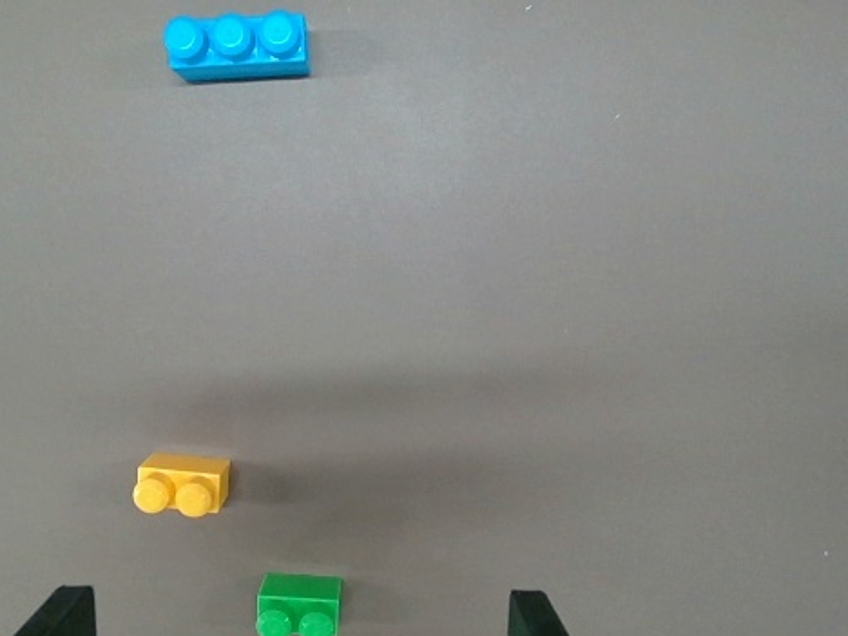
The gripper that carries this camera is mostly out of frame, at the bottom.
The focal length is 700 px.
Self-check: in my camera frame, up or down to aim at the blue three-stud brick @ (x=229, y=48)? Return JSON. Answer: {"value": "up"}
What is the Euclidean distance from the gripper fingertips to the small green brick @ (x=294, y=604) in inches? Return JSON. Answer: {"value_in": 15.5}
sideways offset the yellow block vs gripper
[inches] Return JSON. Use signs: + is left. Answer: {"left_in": 4.4}
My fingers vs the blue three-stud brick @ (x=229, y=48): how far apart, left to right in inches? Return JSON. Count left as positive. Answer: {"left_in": 2.7}
